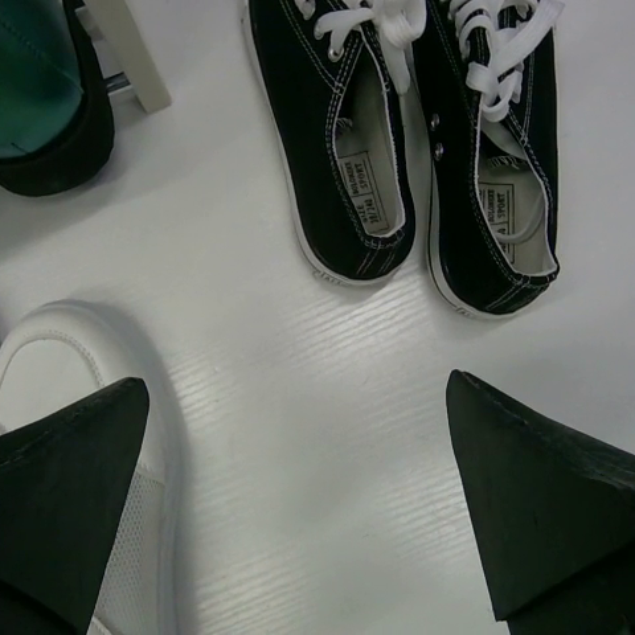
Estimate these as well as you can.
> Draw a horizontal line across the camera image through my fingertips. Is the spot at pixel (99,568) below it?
Yes.
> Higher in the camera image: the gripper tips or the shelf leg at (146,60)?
The shelf leg at (146,60) is higher in the camera image.
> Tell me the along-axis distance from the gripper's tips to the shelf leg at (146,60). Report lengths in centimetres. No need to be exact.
20 centimetres ahead.
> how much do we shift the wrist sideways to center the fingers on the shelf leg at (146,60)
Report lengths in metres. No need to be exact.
Approximately 0.08 metres left.
